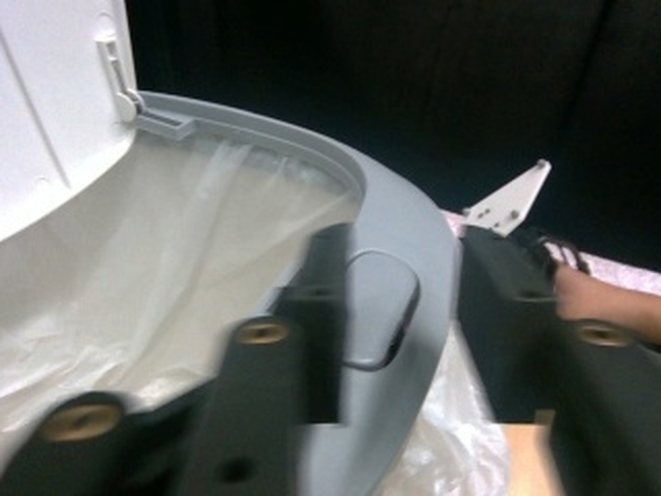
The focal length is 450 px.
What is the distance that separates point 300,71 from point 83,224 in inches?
45.22

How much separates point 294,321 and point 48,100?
0.163 meters

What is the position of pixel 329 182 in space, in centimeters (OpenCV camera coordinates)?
(0.0, -3.0, 20.4)

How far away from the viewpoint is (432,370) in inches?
4.07

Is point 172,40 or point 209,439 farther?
point 172,40

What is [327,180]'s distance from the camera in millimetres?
206

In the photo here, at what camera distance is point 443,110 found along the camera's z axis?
46.73 inches

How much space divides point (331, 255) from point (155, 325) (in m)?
0.221

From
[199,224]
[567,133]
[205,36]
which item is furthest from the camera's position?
[205,36]

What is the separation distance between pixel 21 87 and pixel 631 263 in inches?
57.25

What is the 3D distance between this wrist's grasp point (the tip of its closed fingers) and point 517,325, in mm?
40

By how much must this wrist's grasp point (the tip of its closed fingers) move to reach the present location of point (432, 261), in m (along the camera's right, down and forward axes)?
(0.015, -0.003, 0.029)

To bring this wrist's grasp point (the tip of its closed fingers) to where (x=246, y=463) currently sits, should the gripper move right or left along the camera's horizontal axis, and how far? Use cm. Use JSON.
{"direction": "left", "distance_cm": 2.7}

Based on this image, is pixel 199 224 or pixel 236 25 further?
pixel 236 25

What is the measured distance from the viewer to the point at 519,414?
3.18 inches

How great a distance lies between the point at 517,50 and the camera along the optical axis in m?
1.047

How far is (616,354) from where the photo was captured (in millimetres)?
63

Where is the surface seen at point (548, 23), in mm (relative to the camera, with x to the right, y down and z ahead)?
(505, -519, 996)

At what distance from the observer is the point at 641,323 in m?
0.396

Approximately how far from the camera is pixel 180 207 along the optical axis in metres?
0.243

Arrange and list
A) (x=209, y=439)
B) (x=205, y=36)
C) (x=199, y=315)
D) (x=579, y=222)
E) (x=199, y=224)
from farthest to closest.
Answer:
(x=205, y=36) → (x=579, y=222) → (x=199, y=315) → (x=199, y=224) → (x=209, y=439)

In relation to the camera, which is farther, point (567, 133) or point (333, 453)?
point (567, 133)

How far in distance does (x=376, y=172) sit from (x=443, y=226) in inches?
1.48

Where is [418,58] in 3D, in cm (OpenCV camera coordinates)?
(22.8, -48.9, 114.3)

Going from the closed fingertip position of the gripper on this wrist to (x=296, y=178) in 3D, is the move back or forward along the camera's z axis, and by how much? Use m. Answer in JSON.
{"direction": "forward", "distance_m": 0.104}

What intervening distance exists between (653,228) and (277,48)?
3.786 ft

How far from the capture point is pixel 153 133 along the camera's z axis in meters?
0.220
